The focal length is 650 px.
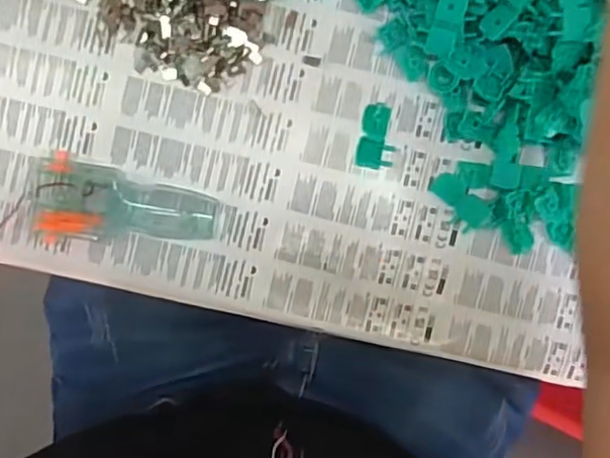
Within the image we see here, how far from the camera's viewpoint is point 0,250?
44.8 cm

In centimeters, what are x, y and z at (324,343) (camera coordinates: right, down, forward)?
(1.7, 9.6, 54.2)

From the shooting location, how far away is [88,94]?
44.5 cm

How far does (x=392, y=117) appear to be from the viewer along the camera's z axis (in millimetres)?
446

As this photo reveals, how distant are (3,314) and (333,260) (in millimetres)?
1055

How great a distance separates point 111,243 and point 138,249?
1.9cm

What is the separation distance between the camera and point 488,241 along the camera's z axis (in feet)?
1.49

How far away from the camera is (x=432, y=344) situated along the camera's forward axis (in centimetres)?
45.6

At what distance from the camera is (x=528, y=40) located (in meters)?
0.41

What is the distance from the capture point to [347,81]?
1.458ft

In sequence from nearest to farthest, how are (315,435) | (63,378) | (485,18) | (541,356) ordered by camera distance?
(485,18), (541,356), (315,435), (63,378)

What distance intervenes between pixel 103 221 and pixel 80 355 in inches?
7.08

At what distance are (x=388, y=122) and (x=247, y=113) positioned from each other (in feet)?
0.32

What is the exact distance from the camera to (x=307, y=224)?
1.477 ft

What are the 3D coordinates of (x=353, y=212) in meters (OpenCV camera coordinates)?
(0.034, -0.011, 0.449)

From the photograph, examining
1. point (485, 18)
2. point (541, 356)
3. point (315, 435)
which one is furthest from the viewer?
point (315, 435)

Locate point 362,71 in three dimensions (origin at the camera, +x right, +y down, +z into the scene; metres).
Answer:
(0.039, -0.108, 0.443)

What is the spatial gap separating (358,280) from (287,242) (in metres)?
0.06

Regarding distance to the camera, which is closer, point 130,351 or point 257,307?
point 257,307

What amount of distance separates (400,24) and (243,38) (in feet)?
0.35

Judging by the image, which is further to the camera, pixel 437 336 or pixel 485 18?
pixel 437 336

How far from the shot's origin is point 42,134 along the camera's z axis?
44.5cm
